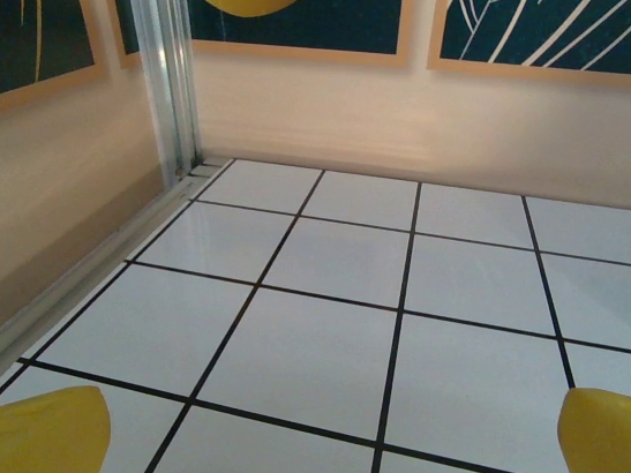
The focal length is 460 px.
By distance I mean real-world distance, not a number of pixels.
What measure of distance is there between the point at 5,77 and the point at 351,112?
0.300 metres

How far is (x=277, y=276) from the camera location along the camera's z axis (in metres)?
0.327

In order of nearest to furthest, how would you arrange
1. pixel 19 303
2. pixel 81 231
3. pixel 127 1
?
pixel 19 303 < pixel 81 231 < pixel 127 1

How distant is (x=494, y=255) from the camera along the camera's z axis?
13.91 inches

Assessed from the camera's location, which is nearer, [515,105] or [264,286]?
[264,286]

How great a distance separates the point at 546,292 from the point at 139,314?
276 mm

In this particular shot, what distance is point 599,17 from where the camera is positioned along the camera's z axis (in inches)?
15.16

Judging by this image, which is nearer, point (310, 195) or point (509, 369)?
point (509, 369)

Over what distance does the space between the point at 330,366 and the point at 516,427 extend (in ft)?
0.331

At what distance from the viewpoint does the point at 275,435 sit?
22.0 centimetres

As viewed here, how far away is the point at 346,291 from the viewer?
31.4cm

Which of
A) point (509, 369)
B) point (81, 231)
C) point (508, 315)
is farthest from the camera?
point (81, 231)

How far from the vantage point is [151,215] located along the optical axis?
0.404 metres

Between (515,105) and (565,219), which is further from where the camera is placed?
(515,105)

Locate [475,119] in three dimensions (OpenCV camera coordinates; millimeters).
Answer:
(159, -116, 450)

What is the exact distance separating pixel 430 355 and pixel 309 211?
184 mm

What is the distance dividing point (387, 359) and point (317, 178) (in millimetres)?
244

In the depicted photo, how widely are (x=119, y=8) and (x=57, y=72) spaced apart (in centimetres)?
10.1

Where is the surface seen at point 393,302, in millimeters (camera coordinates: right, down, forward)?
(53, 44, 304)

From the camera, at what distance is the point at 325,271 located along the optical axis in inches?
13.12

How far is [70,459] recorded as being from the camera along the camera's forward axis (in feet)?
0.269

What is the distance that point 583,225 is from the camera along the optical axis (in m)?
0.392

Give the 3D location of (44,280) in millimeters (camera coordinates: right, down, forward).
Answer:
(-206, 34, 349)
